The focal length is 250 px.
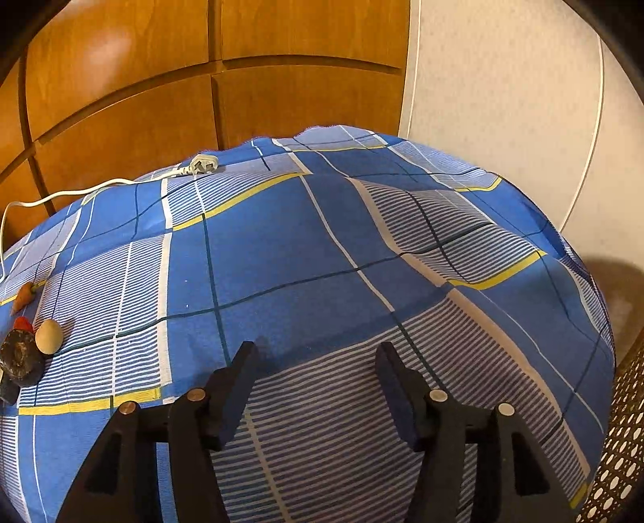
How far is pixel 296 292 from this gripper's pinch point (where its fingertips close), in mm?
39

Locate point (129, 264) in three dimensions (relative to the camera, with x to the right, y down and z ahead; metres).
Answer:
(-0.159, -0.014, 0.167)

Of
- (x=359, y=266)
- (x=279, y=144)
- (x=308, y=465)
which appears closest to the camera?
(x=308, y=465)

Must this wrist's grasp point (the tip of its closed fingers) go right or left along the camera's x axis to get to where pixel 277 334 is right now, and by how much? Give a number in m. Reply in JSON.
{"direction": "left", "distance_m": 0.022}

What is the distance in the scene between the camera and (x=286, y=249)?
17.9 cm

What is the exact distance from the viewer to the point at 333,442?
90mm

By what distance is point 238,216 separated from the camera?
201mm

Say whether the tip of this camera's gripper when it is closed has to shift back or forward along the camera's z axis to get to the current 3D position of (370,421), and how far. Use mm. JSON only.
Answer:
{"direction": "back", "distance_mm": 32}

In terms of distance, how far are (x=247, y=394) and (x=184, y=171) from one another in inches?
11.58

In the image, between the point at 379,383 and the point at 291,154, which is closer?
the point at 379,383

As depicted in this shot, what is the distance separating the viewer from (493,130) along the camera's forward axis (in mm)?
279

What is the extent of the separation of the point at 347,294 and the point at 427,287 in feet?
0.172

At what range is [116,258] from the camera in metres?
0.171

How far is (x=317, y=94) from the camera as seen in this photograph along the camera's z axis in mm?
363

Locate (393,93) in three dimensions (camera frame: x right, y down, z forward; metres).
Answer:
(0.170, -0.413, 0.412)

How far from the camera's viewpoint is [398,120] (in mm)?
466

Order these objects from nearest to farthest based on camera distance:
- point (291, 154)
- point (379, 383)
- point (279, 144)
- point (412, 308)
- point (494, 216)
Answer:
point (379, 383)
point (412, 308)
point (494, 216)
point (291, 154)
point (279, 144)

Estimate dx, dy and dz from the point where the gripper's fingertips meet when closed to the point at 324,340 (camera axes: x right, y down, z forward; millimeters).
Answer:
(3, -5, -1)

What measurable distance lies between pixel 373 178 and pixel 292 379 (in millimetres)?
248

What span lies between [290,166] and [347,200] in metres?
0.138

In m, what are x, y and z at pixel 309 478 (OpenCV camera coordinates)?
(-0.003, 0.081, 0.078)

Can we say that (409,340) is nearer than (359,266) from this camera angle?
Yes

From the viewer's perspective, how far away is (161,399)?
0.098m

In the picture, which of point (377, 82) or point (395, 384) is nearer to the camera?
point (395, 384)

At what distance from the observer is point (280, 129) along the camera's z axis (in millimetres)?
390

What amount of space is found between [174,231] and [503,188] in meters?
0.435

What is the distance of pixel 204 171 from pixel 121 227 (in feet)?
0.412
